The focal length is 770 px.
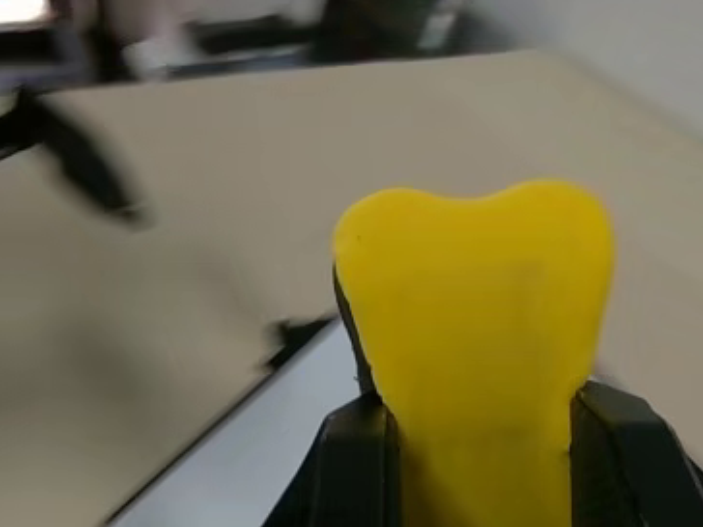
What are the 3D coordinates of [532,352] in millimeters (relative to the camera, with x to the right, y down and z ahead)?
(22, 11, 92)

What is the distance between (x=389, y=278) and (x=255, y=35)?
90.2 cm

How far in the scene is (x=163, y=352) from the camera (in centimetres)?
38.6

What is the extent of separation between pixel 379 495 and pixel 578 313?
1.47 inches

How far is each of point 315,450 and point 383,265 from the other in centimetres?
2.5

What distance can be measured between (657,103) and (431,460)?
0.735 meters

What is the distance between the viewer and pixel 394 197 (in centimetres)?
9.7

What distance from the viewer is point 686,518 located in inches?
2.53

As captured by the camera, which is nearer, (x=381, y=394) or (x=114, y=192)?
(x=381, y=394)

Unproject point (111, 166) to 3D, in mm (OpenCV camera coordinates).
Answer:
(-86, -34, 284)

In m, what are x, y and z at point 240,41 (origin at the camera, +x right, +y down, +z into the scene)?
(-0.128, -0.258, 0.933)

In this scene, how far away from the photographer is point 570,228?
0.095m

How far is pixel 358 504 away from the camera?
7.0 centimetres

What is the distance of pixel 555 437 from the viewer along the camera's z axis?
90 millimetres

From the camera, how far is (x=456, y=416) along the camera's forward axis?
0.091 m

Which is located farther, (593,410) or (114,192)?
(114,192)

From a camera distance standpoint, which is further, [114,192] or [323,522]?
[114,192]

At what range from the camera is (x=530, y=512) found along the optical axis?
0.088 m

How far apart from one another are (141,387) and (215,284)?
8.2cm

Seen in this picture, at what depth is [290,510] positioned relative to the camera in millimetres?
72

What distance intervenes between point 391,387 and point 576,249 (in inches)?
1.14
